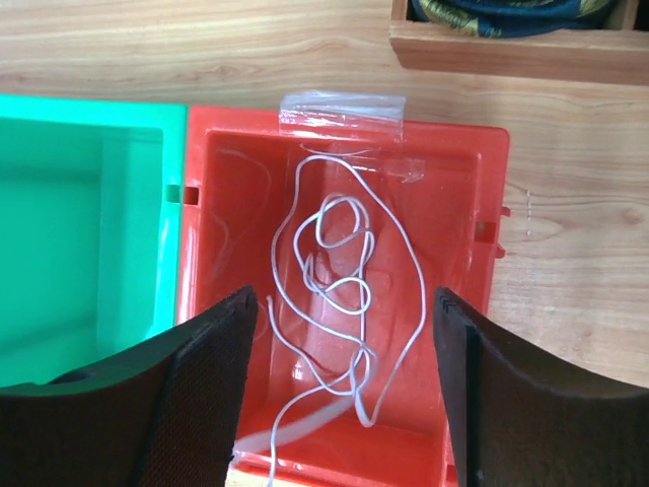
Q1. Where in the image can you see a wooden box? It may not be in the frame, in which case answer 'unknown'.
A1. (586, 56)

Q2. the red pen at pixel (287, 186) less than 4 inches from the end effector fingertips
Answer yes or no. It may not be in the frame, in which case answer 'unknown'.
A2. unknown

